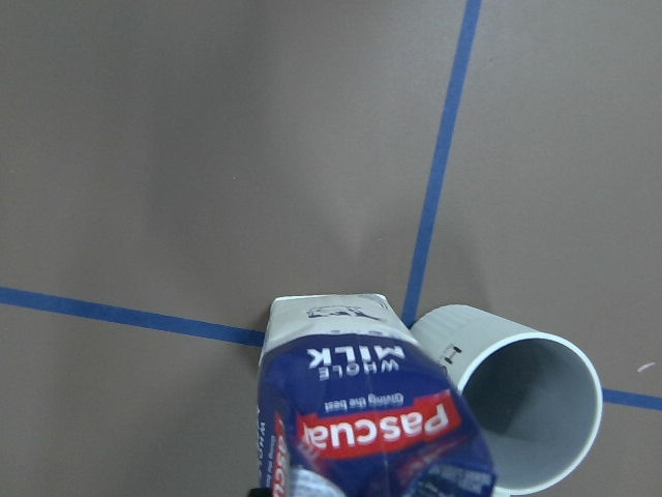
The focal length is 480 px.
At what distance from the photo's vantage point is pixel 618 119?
35.0 centimetres

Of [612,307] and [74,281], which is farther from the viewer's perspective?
[612,307]

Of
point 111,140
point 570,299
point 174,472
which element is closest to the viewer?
point 111,140

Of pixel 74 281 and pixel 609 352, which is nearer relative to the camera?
pixel 74 281

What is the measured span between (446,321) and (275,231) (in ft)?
0.406

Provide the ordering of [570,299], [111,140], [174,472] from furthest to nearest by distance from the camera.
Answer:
1. [570,299]
2. [174,472]
3. [111,140]

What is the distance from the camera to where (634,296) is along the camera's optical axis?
36.3 centimetres

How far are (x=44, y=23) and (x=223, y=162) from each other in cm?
13.2

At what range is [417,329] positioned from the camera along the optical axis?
1.044 feet

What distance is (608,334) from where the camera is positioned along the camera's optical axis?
36.2cm

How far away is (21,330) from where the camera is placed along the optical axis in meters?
0.297

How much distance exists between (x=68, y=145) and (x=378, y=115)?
7.71 inches

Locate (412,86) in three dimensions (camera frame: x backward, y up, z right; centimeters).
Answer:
(-32.4, 11.1, 5.5)

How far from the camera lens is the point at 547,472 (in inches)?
9.91

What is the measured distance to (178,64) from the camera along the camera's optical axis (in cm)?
30.0

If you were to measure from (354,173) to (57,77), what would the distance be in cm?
19.2

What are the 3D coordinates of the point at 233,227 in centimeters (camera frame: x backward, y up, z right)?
(-31.3, 1.5, -6.4)

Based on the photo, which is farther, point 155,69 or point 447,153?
point 447,153

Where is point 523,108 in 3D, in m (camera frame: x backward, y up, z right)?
(-0.337, 0.100, 0.135)

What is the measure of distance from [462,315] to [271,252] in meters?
0.129

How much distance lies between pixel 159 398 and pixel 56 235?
122mm

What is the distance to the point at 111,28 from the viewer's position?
0.292 metres

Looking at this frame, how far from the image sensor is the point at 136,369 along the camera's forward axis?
12.20 inches
